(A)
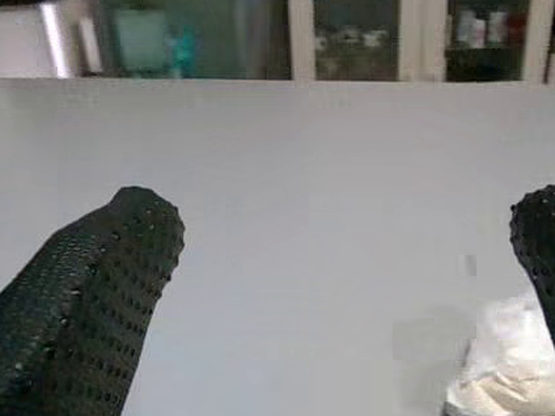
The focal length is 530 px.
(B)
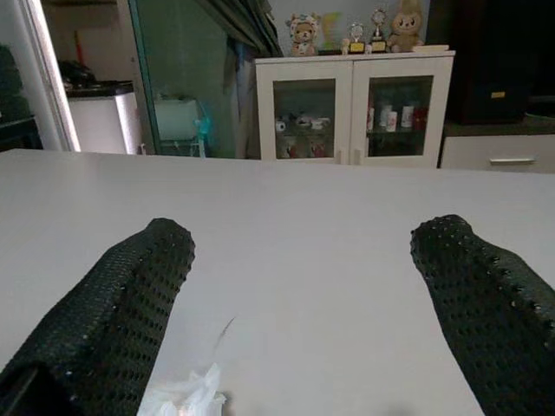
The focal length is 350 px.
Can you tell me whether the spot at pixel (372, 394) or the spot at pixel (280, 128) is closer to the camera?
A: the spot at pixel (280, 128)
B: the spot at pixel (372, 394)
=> B
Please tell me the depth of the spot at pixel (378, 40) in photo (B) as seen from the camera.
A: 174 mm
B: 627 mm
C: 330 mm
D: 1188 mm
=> D
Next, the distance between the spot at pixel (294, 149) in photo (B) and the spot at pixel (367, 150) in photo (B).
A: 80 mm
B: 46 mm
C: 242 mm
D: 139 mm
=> C
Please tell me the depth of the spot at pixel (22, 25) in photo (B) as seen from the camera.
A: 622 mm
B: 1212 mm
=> B
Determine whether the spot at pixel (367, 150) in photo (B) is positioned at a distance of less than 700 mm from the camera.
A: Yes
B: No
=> B
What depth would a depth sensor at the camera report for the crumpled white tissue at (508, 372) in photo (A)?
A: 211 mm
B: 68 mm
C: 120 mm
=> A
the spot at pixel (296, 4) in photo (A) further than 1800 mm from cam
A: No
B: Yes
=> A
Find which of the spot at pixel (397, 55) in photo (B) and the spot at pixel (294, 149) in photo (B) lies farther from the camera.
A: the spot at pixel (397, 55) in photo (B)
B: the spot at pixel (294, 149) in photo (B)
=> B
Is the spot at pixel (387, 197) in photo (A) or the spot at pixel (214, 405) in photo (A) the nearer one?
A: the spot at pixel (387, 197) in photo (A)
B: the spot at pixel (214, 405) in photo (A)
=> B
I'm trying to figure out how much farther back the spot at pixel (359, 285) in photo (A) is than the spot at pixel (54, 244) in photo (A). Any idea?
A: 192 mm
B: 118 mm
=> A
